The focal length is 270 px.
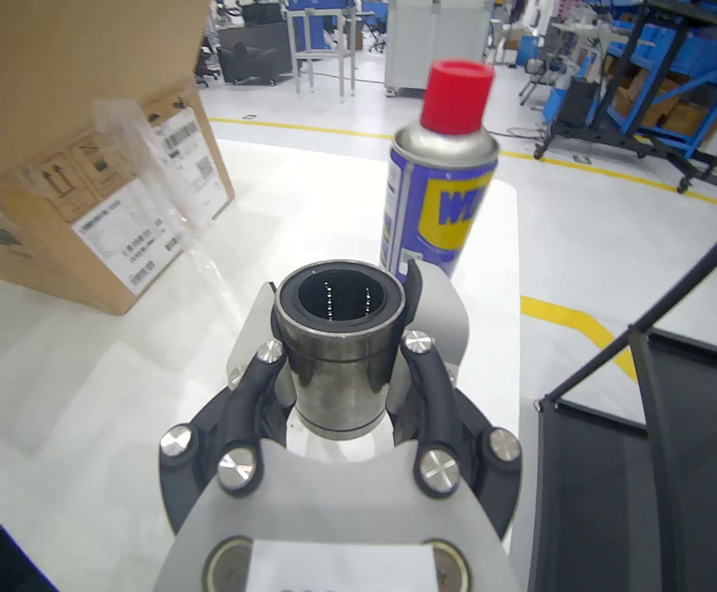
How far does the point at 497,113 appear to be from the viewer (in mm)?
2539

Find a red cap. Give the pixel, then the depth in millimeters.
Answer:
(456, 98), 126 millimeters

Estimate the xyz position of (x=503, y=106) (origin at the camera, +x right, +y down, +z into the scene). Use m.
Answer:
(1.656, -1.892, 2.693)

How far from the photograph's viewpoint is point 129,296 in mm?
281

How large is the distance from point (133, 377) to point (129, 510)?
0.107 m

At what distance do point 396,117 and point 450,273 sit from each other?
112.35 inches

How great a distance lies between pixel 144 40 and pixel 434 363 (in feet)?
1.070

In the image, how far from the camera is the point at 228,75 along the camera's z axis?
3.493 metres

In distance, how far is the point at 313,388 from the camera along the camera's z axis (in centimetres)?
10.1

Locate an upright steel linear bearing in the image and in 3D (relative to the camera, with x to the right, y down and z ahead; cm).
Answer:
[339, 348], at (-0.3, 2.1, 8.8)

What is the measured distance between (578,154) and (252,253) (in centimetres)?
263.4

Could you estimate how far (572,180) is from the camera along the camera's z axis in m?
1.647

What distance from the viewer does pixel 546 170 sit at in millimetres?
1752

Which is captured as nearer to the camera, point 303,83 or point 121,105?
point 121,105

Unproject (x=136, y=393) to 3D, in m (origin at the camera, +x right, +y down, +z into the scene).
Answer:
(-0.186, 0.097, 0.228)

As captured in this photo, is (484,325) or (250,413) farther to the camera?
(484,325)

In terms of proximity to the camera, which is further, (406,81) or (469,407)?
(406,81)

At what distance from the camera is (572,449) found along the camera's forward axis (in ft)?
2.085

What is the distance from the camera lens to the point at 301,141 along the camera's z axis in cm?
223.6
